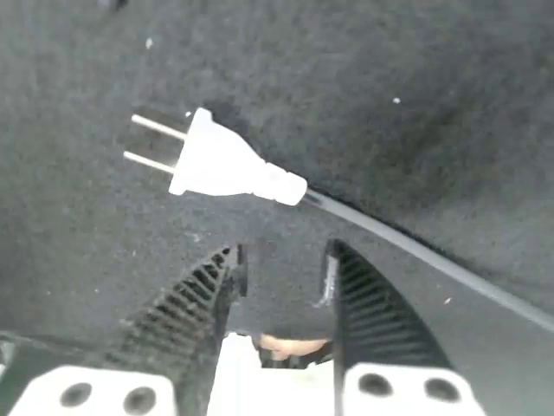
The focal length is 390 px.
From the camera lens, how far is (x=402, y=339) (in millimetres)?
88

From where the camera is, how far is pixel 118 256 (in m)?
0.150

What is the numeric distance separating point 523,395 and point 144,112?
0.762 ft

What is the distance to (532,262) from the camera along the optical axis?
0.142 meters

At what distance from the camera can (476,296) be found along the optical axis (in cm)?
15.6

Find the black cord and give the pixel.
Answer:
[407,248]

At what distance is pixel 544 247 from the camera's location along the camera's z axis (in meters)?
0.137

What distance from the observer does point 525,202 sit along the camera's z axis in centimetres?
12.5

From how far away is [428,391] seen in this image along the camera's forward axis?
0.245ft

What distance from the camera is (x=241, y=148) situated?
0.372 ft

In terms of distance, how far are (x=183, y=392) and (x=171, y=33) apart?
81 mm

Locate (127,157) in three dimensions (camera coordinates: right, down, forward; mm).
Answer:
(-44, -14, 120)

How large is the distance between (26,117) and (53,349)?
137 mm

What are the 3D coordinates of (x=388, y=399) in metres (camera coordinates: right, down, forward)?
(0.022, 0.037, 0.074)

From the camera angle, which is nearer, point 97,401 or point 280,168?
point 97,401

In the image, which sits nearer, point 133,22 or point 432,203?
point 133,22

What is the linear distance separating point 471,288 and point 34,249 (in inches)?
6.59

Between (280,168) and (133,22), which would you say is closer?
(133,22)
